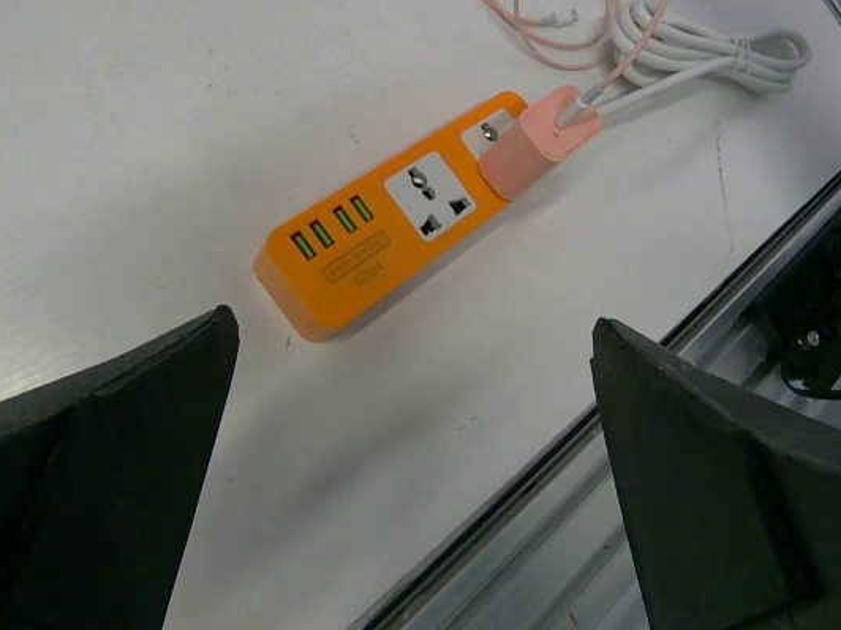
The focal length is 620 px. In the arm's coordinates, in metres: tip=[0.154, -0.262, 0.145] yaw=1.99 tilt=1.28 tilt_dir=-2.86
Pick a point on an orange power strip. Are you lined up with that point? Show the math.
Orange power strip: at (383, 239)
Where the gripper would land if lowered vertically: (294, 397)
Offset right in the picture ≈ 0.025 m
Offset up in the picture ≈ 0.066 m
Picture right, in the arm's axes = (cos(yaw), sin(yaw)) = (cos(1.99), sin(1.99)) = (-0.407, 0.913)
Picture up, in the arm's axes = (-sin(yaw), cos(yaw)) = (-0.913, -0.407)
Move = offset right · picture right + offset up · picture up = 0.025 · (-0.407, 0.913) + 0.066 · (-0.913, -0.407) = (-0.070, -0.004) m
Goal = tip + move = (0.154, -0.262) + (-0.070, -0.004) = (0.084, -0.266) m
Length of the move = √((-0.070)² + (-0.004)²) = 0.070 m
Lined up (within 0.02 m)? 0.070 ≥ 0.02, so no
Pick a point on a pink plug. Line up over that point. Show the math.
Pink plug: at (541, 136)
Where the gripper would land if lowered vertically: (294, 397)
Offset right in the picture ≈ 0.078 m
Offset up in the picture ≈ 0.106 m
Picture right, in the arm's axes = (cos(yaw), sin(yaw)) = (cos(1.99), sin(1.99)) = (-0.407, 0.913)
Picture up, in the arm's axes = (-sin(yaw), cos(yaw)) = (-0.913, -0.407)
Move = offset right · picture right + offset up · picture up = 0.078 · (-0.407, 0.913) + 0.106 · (-0.913, -0.407) = (-0.129, 0.028) m
Goal = tip + move = (0.154, -0.262) + (-0.129, 0.028) = (0.025, -0.234) m
Length of the move = √((-0.129)² + 0.028²) = 0.132 m
Lined up before moving (within 0.02 m)? 0.132 ≥ 0.02, so no
